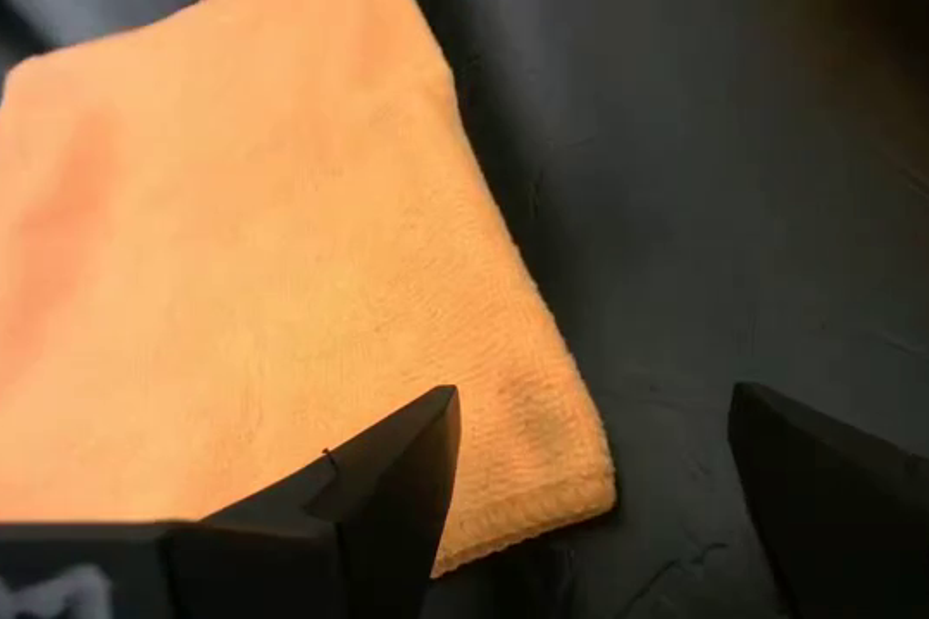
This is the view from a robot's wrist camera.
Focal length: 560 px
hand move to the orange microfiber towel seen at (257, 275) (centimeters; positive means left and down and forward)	[9, -1, 5]
